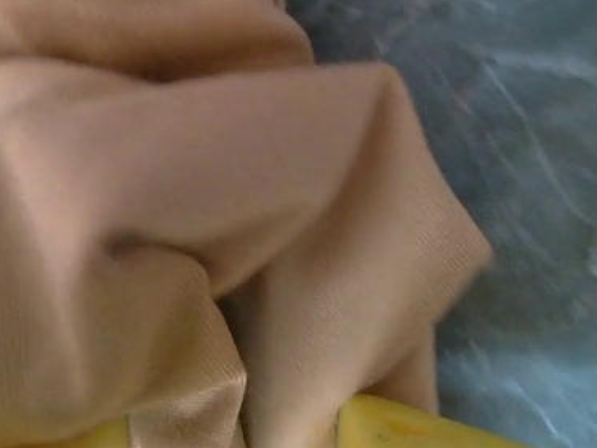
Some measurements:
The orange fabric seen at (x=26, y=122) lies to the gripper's left.
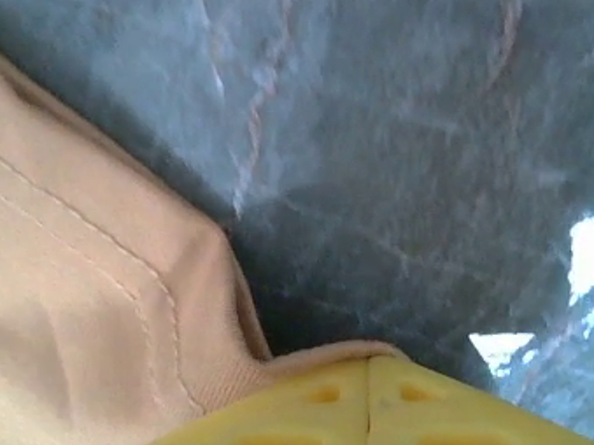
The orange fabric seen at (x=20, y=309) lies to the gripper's left.
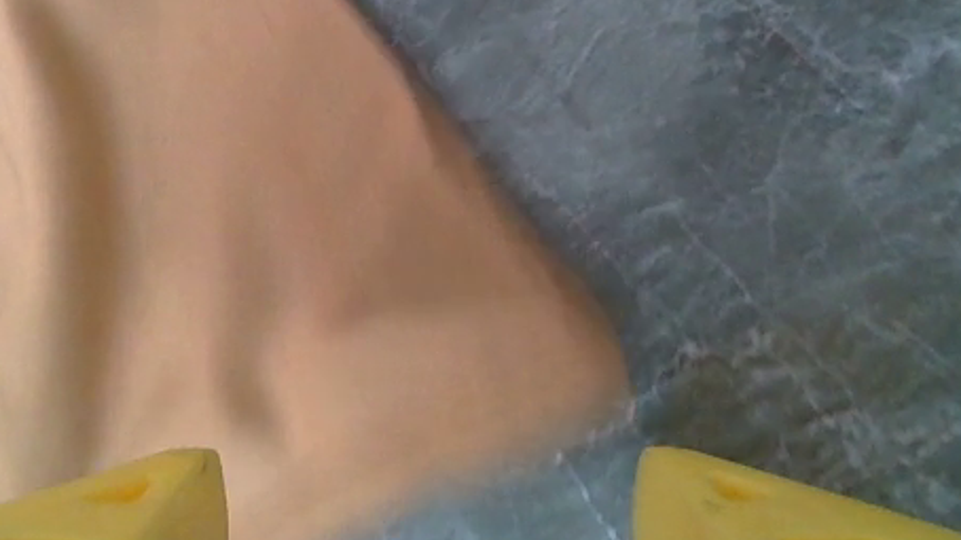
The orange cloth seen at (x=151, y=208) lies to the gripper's left.
